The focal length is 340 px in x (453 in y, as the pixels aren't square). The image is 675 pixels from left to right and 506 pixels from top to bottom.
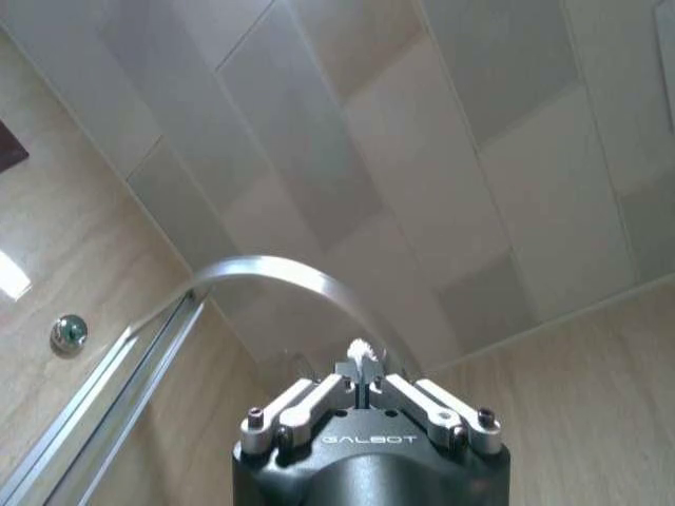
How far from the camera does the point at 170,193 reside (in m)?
1.38

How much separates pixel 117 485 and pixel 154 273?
589mm

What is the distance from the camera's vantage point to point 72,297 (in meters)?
1.14

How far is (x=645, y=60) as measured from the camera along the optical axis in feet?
3.00

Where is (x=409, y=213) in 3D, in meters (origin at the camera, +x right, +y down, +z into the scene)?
(0.244, -0.124, 1.216)

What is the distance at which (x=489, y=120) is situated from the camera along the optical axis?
3.412ft

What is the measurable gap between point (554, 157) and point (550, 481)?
72.8 cm

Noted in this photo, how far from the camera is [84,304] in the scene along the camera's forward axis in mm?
1170

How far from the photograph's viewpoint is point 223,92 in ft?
3.79

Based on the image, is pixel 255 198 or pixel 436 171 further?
pixel 255 198

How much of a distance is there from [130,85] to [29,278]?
0.57 meters

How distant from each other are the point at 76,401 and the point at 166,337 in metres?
0.39

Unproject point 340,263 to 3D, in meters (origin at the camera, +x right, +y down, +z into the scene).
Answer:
(-0.002, 0.008, 1.362)

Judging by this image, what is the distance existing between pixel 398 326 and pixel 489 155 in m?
0.62

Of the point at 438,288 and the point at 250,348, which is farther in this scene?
the point at 250,348

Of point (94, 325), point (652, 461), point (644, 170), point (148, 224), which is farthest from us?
point (148, 224)

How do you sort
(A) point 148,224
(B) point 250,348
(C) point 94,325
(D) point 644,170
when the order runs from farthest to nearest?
(B) point 250,348
(A) point 148,224
(C) point 94,325
(D) point 644,170

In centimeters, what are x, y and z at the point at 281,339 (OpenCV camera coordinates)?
(-27.8, 27.8, 160.8)

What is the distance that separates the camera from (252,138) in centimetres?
120.6

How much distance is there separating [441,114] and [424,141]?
3.15 inches

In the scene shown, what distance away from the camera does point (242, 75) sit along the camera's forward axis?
1117 mm

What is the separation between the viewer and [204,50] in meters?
1.10

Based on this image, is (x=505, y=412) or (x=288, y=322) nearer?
(x=505, y=412)
